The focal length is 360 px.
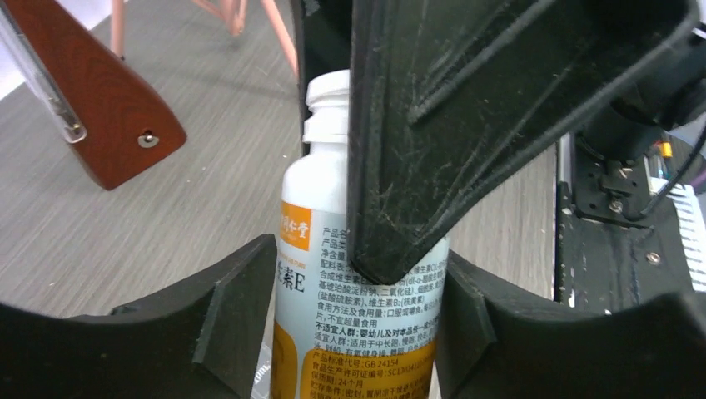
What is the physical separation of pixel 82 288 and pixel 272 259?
0.290m

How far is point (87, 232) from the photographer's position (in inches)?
14.20

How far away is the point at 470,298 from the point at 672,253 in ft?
1.156

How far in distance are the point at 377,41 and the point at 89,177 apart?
17.87 inches

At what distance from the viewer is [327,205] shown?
8.8 centimetres

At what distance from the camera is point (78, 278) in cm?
33.2

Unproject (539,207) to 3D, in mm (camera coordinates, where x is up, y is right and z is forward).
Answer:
(-7, 188, 361)

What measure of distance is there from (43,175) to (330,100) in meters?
0.462

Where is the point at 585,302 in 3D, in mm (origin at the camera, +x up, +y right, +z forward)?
(-87, 199, 305)

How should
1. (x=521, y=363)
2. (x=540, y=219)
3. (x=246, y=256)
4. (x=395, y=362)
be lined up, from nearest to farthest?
(x=521, y=363) → (x=395, y=362) → (x=246, y=256) → (x=540, y=219)

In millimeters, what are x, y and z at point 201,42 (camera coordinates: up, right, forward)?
(239, -229, 542)

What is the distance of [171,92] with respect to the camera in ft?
1.574

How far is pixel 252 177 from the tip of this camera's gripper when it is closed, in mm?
271

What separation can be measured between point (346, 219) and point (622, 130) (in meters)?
0.381

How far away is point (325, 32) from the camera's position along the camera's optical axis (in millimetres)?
117

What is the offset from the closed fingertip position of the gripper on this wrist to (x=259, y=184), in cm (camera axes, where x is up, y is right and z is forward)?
(3.6, -9.8, 23.9)

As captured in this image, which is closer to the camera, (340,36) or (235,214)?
(340,36)

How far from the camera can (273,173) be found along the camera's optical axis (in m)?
0.397

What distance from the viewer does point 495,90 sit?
0.233 ft

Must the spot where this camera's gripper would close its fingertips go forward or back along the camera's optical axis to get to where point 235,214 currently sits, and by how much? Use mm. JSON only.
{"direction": "forward", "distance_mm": 219}

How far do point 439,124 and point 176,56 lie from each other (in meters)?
0.569

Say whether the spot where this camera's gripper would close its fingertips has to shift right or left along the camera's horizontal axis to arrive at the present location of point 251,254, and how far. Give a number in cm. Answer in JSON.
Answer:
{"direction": "left", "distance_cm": 3.0}

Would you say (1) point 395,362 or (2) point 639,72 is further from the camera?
(1) point 395,362

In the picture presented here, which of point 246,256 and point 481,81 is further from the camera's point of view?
point 246,256

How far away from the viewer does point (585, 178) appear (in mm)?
367

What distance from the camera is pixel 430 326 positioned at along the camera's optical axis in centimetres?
9.7

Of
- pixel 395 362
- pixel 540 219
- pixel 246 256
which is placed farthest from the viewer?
pixel 540 219
